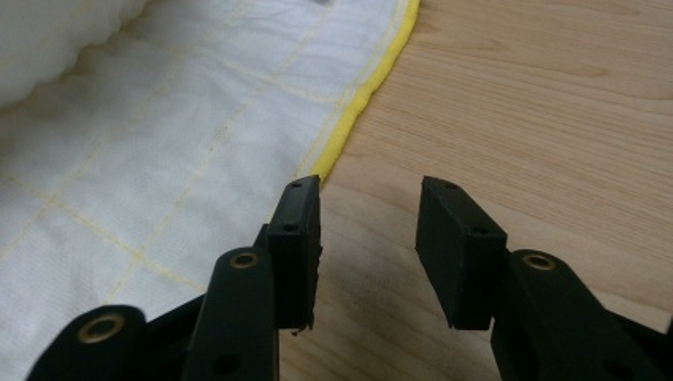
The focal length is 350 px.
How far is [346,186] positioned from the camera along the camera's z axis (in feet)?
0.436

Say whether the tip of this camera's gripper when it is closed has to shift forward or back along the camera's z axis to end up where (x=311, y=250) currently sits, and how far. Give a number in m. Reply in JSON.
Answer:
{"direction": "back", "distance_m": 0.033}

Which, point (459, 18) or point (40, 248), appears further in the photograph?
point (459, 18)

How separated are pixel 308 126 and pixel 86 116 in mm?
102

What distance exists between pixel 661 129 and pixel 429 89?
97mm

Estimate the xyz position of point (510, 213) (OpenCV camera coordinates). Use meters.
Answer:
(0.063, 0.009, 0.125)

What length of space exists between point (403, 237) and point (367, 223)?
0.014m

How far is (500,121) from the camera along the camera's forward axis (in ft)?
0.487

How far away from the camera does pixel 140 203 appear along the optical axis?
0.130 metres

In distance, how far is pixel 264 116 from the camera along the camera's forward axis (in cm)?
15.2

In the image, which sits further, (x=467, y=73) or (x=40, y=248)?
(x=467, y=73)

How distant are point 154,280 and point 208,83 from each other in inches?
3.77

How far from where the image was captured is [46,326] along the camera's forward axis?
4.22 inches

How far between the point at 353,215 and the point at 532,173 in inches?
2.85

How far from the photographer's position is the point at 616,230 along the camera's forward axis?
0.120 metres

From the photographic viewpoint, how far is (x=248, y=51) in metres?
0.177

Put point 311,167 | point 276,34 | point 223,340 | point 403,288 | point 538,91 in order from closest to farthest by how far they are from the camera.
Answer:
1. point 223,340
2. point 403,288
3. point 311,167
4. point 538,91
5. point 276,34

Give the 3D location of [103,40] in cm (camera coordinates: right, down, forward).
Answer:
(-12.6, -8.1, 18.5)

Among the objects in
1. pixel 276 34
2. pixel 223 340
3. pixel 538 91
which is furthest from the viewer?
pixel 276 34

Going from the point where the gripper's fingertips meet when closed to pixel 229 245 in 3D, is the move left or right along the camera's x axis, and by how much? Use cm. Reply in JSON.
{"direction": "left", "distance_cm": 4.6}

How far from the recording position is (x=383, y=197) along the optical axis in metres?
0.130

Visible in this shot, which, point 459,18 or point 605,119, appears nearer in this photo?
point 605,119

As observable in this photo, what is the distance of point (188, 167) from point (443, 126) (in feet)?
0.353

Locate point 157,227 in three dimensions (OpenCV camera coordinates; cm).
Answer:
(-6.4, 1.4, 12.4)

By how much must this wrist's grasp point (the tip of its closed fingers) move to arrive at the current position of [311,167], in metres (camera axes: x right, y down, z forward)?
(-0.018, -0.016, 0.024)

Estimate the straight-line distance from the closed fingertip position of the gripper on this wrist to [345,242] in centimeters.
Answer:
1.6

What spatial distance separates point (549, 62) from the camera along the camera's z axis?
0.549ft
